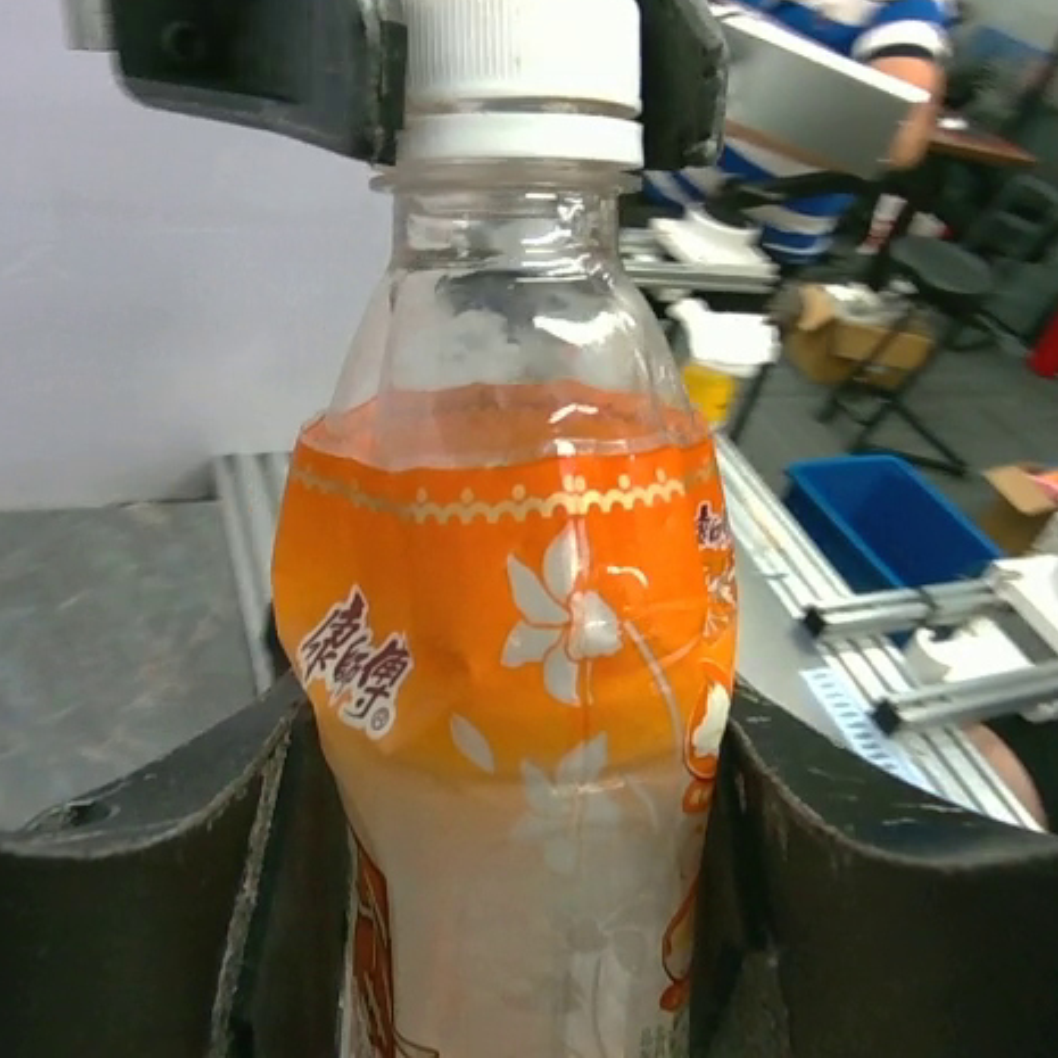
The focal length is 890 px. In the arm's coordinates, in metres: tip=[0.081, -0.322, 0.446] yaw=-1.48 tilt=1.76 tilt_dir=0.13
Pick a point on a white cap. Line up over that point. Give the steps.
White cap: at (540, 39)
Spot straight below the gripper: (510, 626)
Gap right in the picture ≈ -0.016 m, ignoring height (the point only appears right of the landing spot because of the viewpoint)
Gap up in the picture ≈ -0.007 m, ignoring height (the point only appears above the landing spot because of the viewpoint)
Picture right, in the arm's axes = (cos(yaw), sin(yaw)) = (cos(-1.48), sin(-1.48)) = (0.091, -0.996)
Picture up, in the arm's axes = (-sin(yaw), cos(yaw)) = (0.996, 0.091)
Move = gap right × picture right + gap up × picture up = -0.016 × (0.091, -0.996) + (-0.007) × (0.996, 0.091) = (-0.008, 0.015) m
New position = tip + move = (0.081, -0.322) + (-0.008, 0.015) = (0.073, -0.307) m
Length of the move = √((-0.008)² + 0.015²) = 0.017 m
Lined up before moving (within 0.02 m)? 0.017 < 0.02, so yes
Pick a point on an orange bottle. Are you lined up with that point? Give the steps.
Orange bottle: at (503, 558)
Spot straight below the gripper: (510, 626)
Gap right in the picture ≈ -0.010 m
Gap up in the picture ≈ -0.035 m, ignoring height (the point only appears above the landing spot because of the viewpoint)
Picture right, in the arm's axes = (cos(yaw), sin(yaw)) = (cos(-1.48), sin(-1.48)) = (0.091, -0.996)
Picture up, in the arm's axes = (-sin(yaw), cos(yaw)) = (0.996, 0.091)
Move = gap right × picture right + gap up × picture up = -0.010 × (0.091, -0.996) + (-0.035) × (0.996, 0.091) = (-0.036, 0.007) m
New position = tip + move = (0.081, -0.322) + (-0.036, 0.007) = (0.045, -0.315) m
Length of the move = √((-0.036)² + 0.007²) = 0.037 m
Lined up (within 0.02 m)? 0.037 ≥ 0.02, so no
